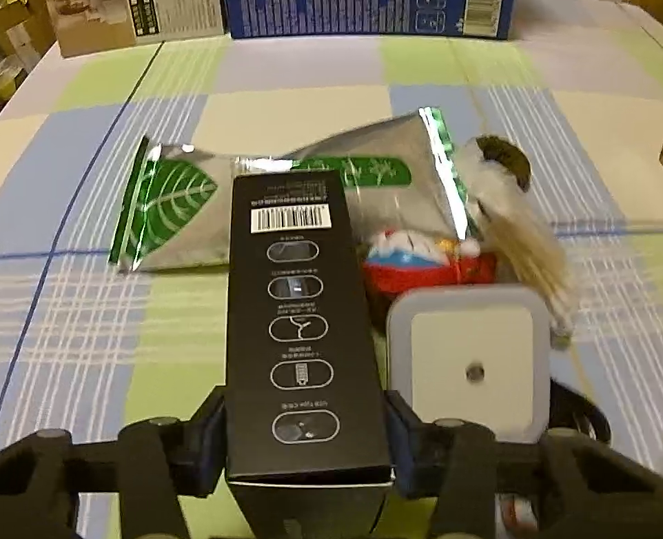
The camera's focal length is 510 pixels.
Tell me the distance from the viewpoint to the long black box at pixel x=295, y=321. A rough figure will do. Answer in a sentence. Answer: I'd say 148 mm.
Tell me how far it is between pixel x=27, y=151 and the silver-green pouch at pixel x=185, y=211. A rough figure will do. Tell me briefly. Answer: Around 200 mm.
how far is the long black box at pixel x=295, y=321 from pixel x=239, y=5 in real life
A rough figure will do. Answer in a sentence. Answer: That's roughly 401 mm.
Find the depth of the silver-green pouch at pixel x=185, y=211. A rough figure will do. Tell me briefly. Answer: Looks like 265 mm.
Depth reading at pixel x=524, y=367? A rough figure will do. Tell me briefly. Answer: Roughly 188 mm.
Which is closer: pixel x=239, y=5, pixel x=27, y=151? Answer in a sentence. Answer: I'd say pixel x=27, y=151.
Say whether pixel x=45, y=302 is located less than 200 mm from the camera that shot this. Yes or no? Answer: No.
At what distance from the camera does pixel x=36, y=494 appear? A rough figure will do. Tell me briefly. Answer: About 67 mm from the camera.
